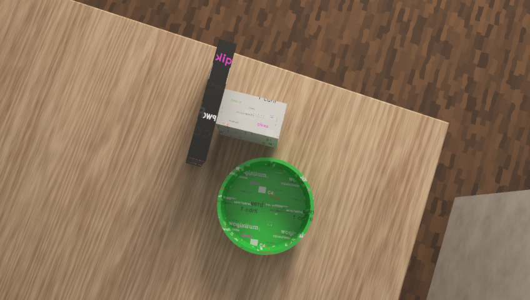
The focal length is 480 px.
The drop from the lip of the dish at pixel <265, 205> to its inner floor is 0.04 meters.
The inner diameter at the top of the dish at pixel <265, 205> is 0.12 meters.
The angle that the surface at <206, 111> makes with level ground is 11°.
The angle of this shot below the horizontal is 82°.
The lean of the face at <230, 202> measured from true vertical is 90°.
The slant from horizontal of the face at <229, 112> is 0°.
